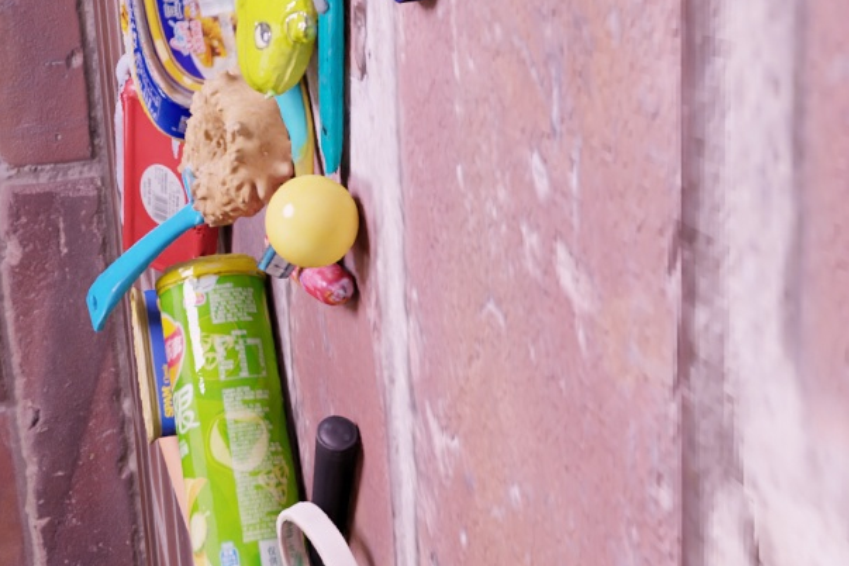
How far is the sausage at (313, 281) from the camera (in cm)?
64.3
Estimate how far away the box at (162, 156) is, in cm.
96.7
